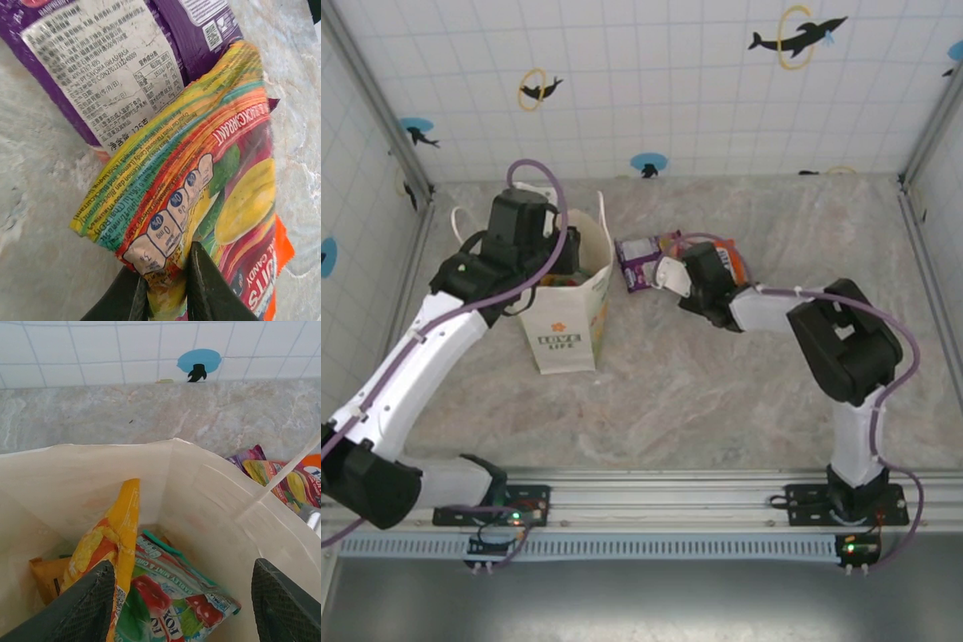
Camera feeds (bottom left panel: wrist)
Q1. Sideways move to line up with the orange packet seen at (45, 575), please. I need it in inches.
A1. 5.1 inches left

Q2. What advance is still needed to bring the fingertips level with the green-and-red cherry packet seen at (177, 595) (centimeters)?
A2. ~8.3 centimeters

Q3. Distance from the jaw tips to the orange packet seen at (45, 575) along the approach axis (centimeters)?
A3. ~11.0 centimeters

